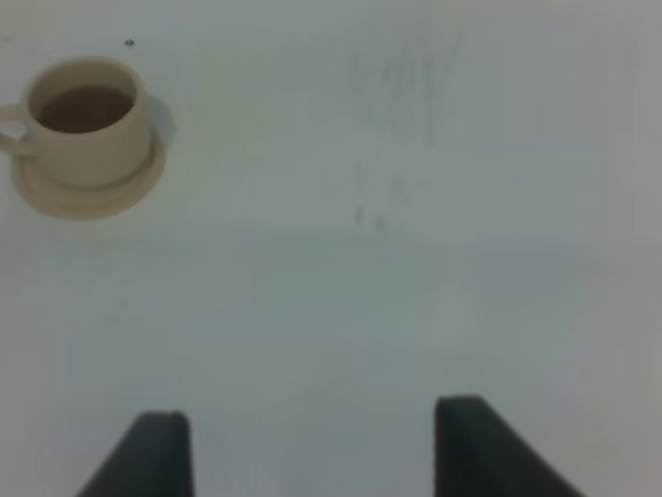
The image puts the point at x=431, y=419 at a depth of 0.380 m.
The point at x=174, y=58 lies at roughly 0.506 m from the camera.
The camera is separated from the point at x=303, y=194 by 0.450 m.
The distance between the lens and the point at x=322, y=286 is 0.417 m.
Going straight from the point at x=580, y=161 to the point at x=431, y=419 covers 0.162 m.
The z-distance from the camera to the point at x=647, y=52 is 0.518 m.
